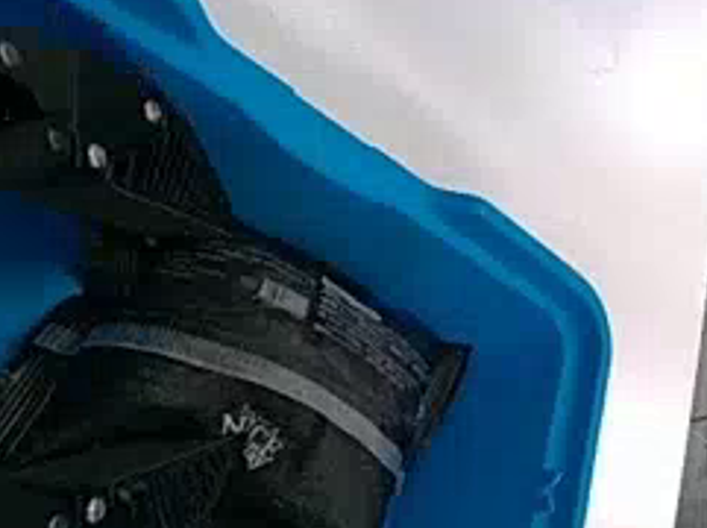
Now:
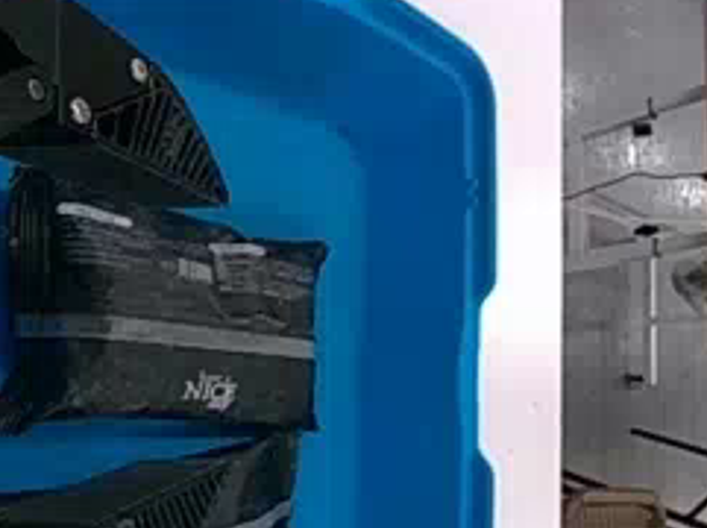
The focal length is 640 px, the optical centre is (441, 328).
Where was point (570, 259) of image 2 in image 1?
[686, 486]
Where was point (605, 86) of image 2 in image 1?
out of view
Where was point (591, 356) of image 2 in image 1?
out of view
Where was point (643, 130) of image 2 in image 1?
out of view
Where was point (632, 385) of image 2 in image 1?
out of view
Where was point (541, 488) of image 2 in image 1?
out of view
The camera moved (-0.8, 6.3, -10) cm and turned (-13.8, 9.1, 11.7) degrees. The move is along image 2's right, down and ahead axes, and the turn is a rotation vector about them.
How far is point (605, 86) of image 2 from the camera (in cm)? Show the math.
In image 1: out of view, so can't triangulate
Depth ≈ 221.8 cm
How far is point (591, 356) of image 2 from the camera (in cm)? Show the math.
In image 1: out of view, so can't triangulate
Depth ≈ 203.8 cm
